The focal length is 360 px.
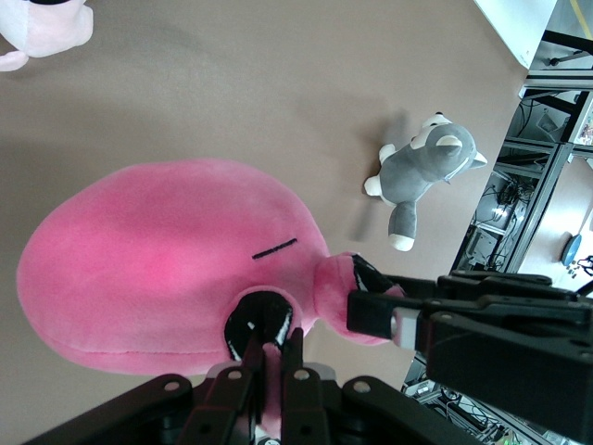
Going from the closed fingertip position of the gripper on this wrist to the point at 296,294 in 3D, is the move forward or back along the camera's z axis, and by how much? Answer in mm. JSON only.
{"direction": "forward", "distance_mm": 24}

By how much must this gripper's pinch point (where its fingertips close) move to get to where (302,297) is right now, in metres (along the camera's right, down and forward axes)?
(0.012, -0.025, 0.026)

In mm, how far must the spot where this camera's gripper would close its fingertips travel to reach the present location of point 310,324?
39

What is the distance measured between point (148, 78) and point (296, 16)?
235 millimetres

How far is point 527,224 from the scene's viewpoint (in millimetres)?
1506

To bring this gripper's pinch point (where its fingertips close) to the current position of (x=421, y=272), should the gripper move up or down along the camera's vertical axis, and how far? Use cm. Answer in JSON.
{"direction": "down", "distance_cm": 6.4}

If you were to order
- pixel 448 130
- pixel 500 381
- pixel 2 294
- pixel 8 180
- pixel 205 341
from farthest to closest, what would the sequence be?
pixel 448 130 > pixel 2 294 > pixel 8 180 > pixel 205 341 > pixel 500 381

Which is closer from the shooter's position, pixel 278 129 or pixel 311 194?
pixel 278 129

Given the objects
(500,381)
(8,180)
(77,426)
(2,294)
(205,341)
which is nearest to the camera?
(77,426)

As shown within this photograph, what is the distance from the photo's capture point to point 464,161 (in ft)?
2.077

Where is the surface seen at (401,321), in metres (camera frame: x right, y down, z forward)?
(0.050, 0.046, 0.175)

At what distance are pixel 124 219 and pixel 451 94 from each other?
0.830 m

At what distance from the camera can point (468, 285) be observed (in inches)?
8.61

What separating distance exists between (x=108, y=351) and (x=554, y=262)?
2165 mm

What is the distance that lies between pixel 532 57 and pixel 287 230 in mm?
1109

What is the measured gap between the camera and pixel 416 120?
0.768 meters

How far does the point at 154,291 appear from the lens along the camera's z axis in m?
0.171

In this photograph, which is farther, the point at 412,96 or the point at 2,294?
the point at 412,96

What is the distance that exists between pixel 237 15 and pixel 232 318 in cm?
44.6

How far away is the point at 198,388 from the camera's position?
119mm

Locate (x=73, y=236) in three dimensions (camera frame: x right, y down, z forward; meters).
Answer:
(-0.109, 0.005, 0.172)

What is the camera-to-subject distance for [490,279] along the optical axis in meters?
0.215

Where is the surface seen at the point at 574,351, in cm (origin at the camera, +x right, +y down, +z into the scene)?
(10.6, 4.8, 13.7)

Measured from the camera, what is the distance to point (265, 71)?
0.514m

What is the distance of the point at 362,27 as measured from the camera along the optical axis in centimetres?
59.8

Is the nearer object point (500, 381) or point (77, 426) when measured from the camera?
point (77, 426)

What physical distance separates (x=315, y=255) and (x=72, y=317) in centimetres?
12.2
